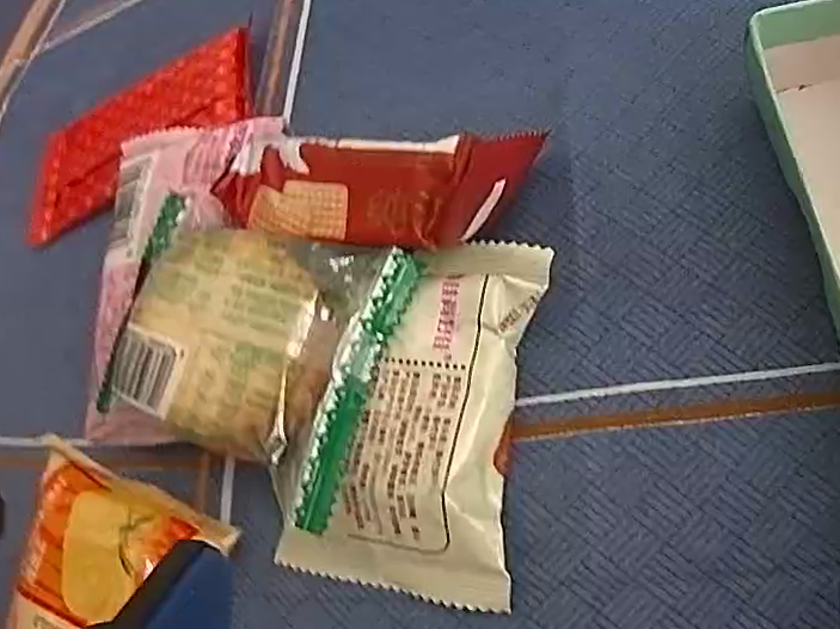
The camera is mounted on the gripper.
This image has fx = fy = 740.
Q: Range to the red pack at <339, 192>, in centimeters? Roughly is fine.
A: 17 cm
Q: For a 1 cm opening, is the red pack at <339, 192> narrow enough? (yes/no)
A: no
